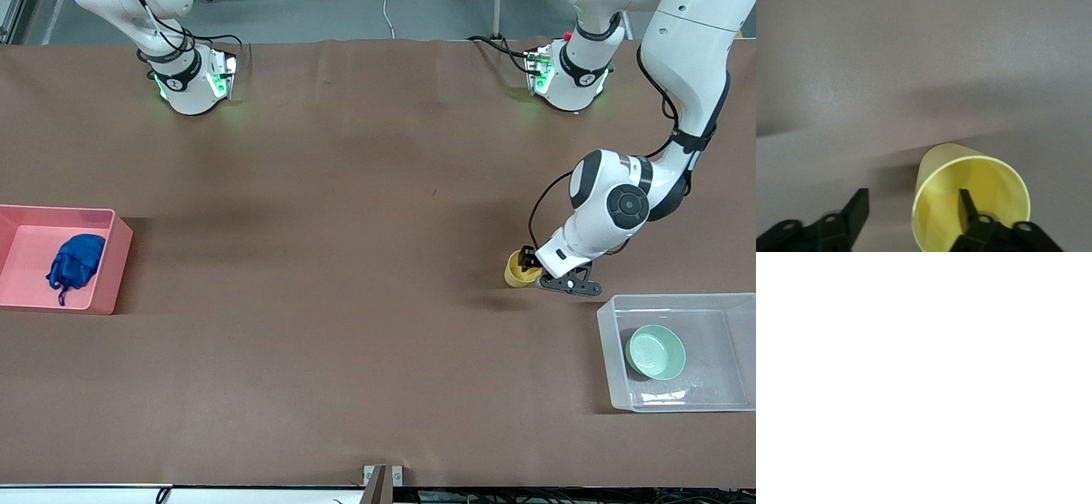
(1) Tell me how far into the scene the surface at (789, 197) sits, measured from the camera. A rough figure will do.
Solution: 20 centimetres.
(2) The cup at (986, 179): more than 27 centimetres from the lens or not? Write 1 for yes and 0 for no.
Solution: 0
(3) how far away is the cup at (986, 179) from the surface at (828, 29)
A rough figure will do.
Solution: 19 centimetres.
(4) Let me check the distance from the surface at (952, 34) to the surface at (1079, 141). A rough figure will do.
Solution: 17 centimetres.
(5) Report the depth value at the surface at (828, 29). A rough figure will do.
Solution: 18 centimetres.
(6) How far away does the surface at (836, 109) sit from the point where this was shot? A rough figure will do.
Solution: 19 centimetres.
